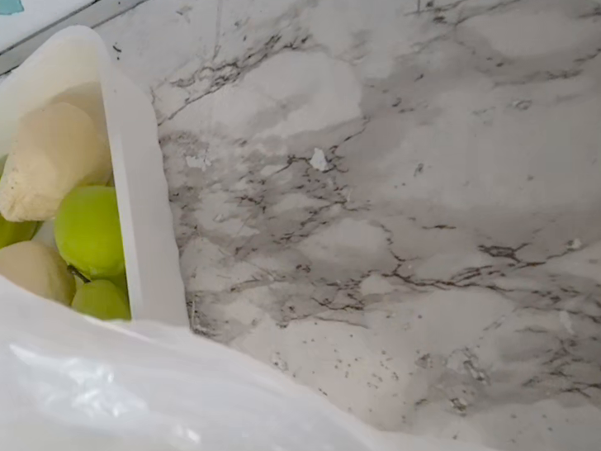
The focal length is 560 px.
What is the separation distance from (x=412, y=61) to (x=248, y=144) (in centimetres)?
9.3

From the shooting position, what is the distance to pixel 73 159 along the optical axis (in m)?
0.35

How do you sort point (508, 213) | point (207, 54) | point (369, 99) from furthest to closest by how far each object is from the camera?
1. point (207, 54)
2. point (369, 99)
3. point (508, 213)

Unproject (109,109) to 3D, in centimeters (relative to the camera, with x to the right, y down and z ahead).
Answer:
(-10.9, -6.3, 31.4)

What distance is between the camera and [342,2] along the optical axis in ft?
1.15

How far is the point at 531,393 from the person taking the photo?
0.835ft

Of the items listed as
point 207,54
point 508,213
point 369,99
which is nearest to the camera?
point 508,213

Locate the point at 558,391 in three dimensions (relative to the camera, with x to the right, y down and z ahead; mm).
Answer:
(96, 63, 252)

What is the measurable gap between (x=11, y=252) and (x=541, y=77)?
29.2 cm

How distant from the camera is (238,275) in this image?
32.8 cm

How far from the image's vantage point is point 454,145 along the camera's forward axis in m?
0.30

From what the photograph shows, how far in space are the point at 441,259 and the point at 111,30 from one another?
1.003 ft

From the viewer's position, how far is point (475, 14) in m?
0.31

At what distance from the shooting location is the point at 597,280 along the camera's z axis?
259mm

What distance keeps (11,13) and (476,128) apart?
0.43m

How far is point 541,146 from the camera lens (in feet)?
0.93

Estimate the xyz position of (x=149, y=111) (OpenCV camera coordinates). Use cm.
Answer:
(-10.2, -7.1, 37.4)

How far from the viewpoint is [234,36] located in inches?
14.96

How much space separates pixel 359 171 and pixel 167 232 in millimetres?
111

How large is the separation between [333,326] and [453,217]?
7.0 cm

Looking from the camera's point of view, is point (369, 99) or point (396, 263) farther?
point (369, 99)

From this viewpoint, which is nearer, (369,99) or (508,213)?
(508,213)
